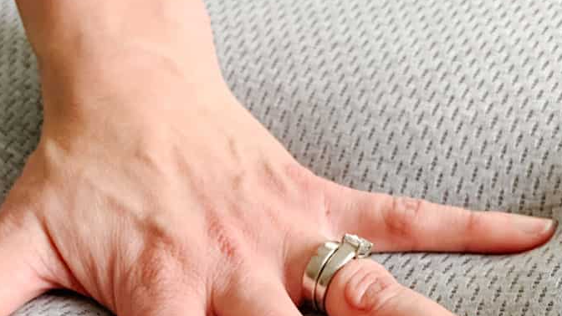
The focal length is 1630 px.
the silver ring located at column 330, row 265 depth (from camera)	39 cm.
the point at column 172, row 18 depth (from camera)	44 cm.
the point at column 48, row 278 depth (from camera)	41 cm.
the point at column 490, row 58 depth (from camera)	44 cm.
